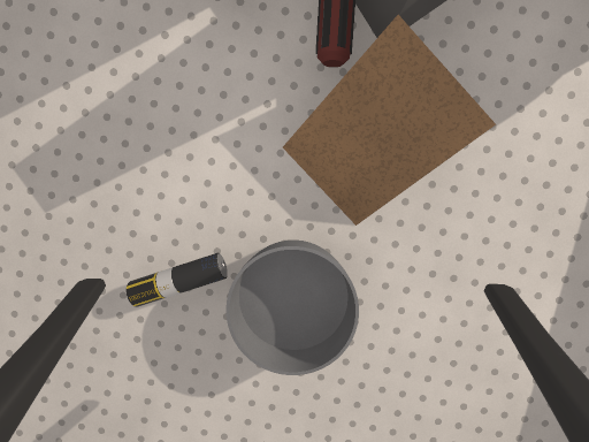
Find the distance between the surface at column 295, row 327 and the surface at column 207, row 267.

56 millimeters

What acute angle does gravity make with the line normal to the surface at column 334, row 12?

6 deg

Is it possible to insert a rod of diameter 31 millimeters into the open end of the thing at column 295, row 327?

yes

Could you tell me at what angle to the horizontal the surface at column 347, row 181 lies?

34 deg

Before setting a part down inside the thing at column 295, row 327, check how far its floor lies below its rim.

21 millimeters

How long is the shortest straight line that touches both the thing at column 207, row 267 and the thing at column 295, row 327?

6 millimeters

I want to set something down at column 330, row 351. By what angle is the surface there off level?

88 deg

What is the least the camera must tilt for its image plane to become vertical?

85 deg

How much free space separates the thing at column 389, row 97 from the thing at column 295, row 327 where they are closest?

20 millimeters

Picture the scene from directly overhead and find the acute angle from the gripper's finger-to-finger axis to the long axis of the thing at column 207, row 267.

19 deg

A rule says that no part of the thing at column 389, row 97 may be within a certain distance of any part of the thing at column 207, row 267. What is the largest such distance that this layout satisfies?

63 millimeters

